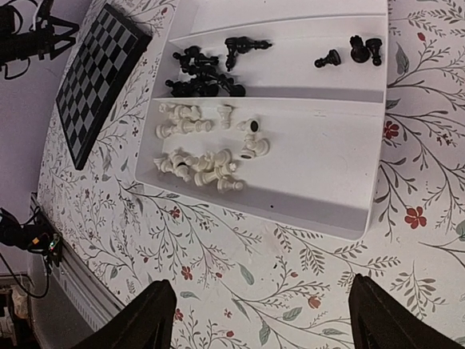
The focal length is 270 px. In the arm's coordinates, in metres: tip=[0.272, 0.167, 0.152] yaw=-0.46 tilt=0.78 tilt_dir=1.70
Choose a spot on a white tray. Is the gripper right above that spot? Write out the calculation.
White tray: at (320, 116)
Going straight down, the gripper lands at: (342, 243)
Offset right in the image ≈ -0.012 m
Offset up in the image ≈ 0.112 m
Image right, in the arm's axes = (cos(yaw), sin(yaw)) = (cos(-0.46), sin(-0.46)) = (0.896, -0.444)
Image up, in the arm's axes = (-sin(yaw), cos(yaw)) = (0.444, 0.896)
Move = offset right × image right + offset up × image up = -0.012 × (0.896, -0.444) + 0.112 × (0.444, 0.896) = (0.039, 0.106) m
New position = tip + move = (0.272, 0.167) + (0.039, 0.106) = (0.311, 0.273) m
Distance to move = √(0.039² + 0.106²) = 0.113 m
Lined up (within 0.02 m)? 0.113 ≥ 0.02, so no
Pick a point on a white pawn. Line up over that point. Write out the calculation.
White pawn: at (224, 185)
Going straight down, the gripper lands at: (342, 243)
Offset right in the image ≈ -0.109 m
Offset up in the image ≈ 0.055 m
Image right, in the arm's axes = (cos(yaw), sin(yaw)) = (cos(-0.46), sin(-0.46)) = (0.896, -0.444)
Image up, in the arm's axes = (-sin(yaw), cos(yaw)) = (0.444, 0.896)
Move = offset right × image right + offset up × image up = -0.109 × (0.896, -0.444) + 0.055 × (0.444, 0.896) = (-0.073, 0.098) m
New position = tip + move = (0.272, 0.167) + (-0.073, 0.098) = (0.199, 0.265) m
Distance to move = √((-0.073)² + 0.098²) = 0.122 m
Lined up already (within 0.02 m)? 0.122 ≥ 0.02, so no
